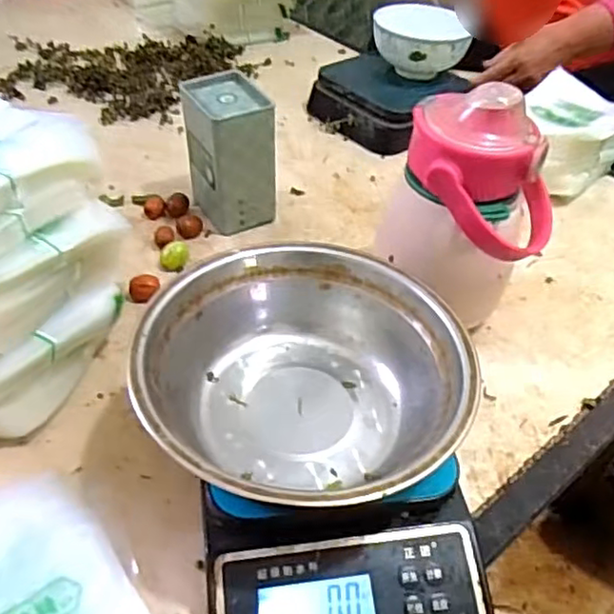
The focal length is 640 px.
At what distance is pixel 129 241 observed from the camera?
0.58m

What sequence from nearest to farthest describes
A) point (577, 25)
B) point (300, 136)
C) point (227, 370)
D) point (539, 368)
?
point (227, 370) < point (539, 368) < point (300, 136) < point (577, 25)

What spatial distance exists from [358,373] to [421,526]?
10.3 cm

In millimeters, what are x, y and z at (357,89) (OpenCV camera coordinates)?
(59, -256, 754)

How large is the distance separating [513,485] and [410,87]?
20.12 inches

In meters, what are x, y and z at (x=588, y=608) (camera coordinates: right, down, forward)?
(0.359, 0.385, 0.823)

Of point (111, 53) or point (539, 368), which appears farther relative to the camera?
point (111, 53)

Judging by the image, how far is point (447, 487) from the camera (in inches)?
14.73

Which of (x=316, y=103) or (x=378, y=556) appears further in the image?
(x=316, y=103)

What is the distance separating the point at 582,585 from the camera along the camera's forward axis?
0.85 metres

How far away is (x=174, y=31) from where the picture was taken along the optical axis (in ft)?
3.06

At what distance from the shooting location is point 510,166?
0.43m

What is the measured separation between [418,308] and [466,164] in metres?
0.11

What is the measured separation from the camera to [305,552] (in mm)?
354

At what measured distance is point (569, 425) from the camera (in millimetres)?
472

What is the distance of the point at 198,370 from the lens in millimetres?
394

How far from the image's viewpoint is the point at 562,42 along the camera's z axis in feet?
2.84

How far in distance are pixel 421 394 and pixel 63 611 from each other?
231 mm

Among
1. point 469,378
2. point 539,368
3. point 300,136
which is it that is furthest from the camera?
point 300,136

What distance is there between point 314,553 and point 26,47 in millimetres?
811

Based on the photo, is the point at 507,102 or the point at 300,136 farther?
the point at 300,136

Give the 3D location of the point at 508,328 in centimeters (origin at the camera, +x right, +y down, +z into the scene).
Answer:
(17.0, 1.8, 54.0)

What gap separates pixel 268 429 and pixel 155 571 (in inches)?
3.99
